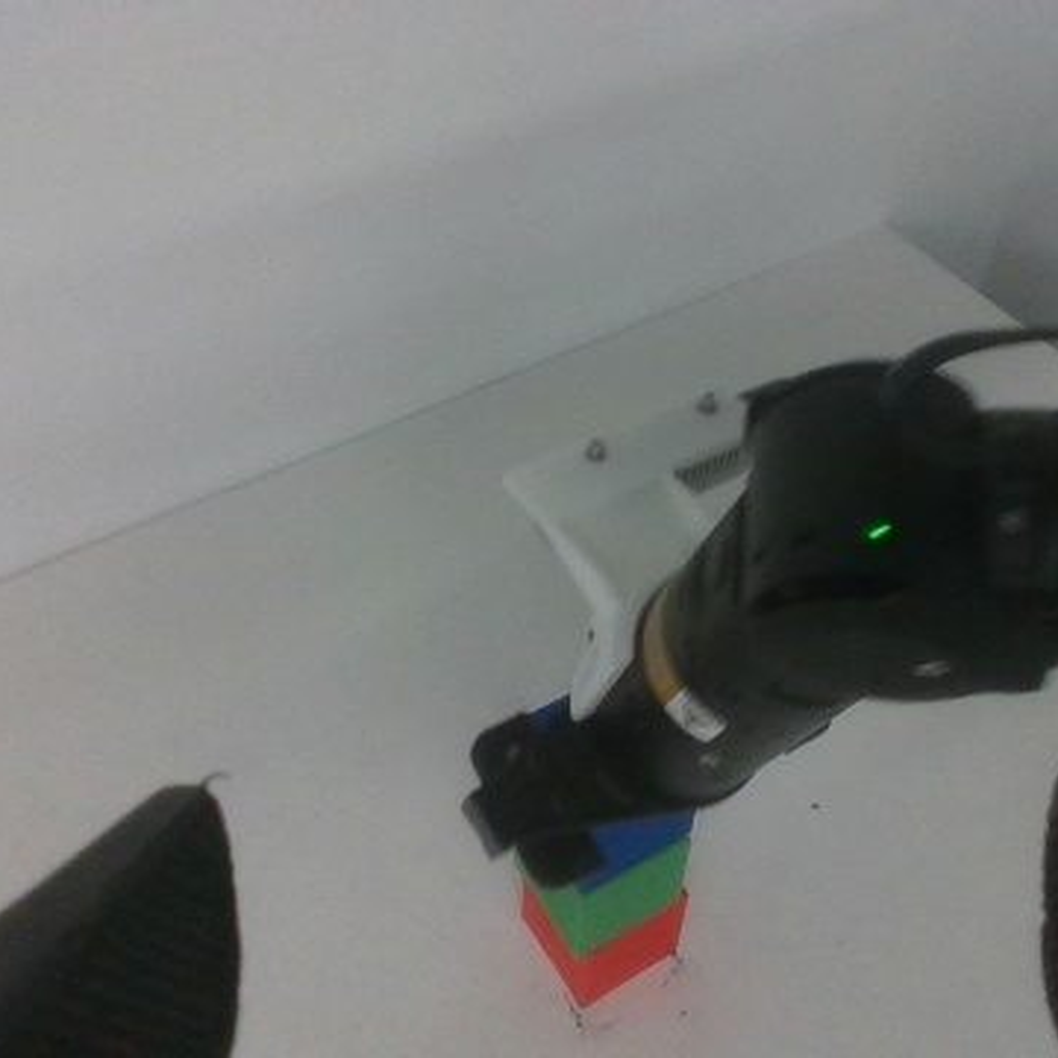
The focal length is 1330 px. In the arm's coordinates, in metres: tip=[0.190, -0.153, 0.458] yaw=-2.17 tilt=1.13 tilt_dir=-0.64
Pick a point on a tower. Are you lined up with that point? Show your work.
Tower: pixel (609, 903)
Where the gripper would land if lowered straight down: below the picture
Offset right in the picture ≈ 0.020 m
Offset up in the picture ≈ 0.180 m
Picture right, in the arm's axes = (cos(yaw), sin(yaw)) = (cos(-2.17), sin(-2.17)) = (-0.564, -0.826)
Picture up, in the arm's axes = (-sin(yaw), cos(yaw)) = (0.826, -0.564)
Move = offset right × picture right + offset up × picture up = 0.020 × (-0.564, -0.826) + 0.180 × (0.826, -0.564) = (0.137, -0.118) m
Target = tip + move = (0.190, -0.153) + (0.137, -0.118) = (0.327, -0.271) m
Length of the move = √(0.137² + (-0.118)²) = 0.181 m
Lined up (within 0.02 m)? 0.181 ≥ 0.02, so no
